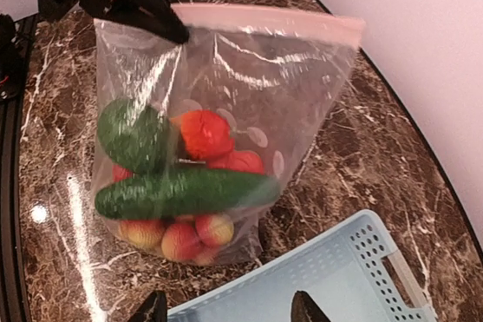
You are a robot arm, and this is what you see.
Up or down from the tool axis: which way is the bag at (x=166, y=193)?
To aim directly at the bag at (x=166, y=193), the end effector must shift, in its own frame, down.
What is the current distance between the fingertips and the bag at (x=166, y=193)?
About 6.1 inches straight-line.
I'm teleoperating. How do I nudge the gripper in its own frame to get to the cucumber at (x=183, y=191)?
Shift 1.5 inches left, 1.6 inches down and 5.5 inches forward.
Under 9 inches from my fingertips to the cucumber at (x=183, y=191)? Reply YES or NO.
YES
